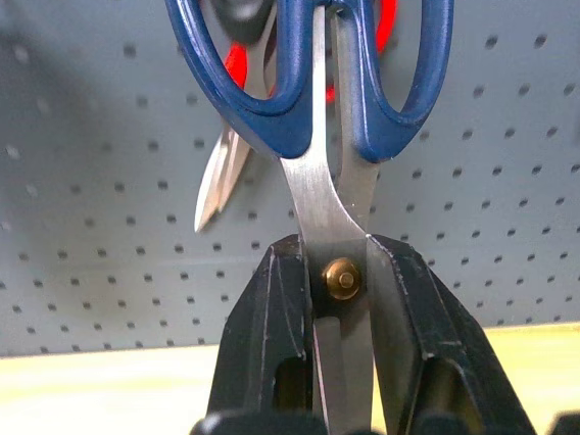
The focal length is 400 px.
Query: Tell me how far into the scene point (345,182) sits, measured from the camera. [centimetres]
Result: 9.8
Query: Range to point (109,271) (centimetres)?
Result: 27.8
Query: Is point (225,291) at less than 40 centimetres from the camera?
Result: Yes.
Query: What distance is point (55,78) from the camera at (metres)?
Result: 0.195
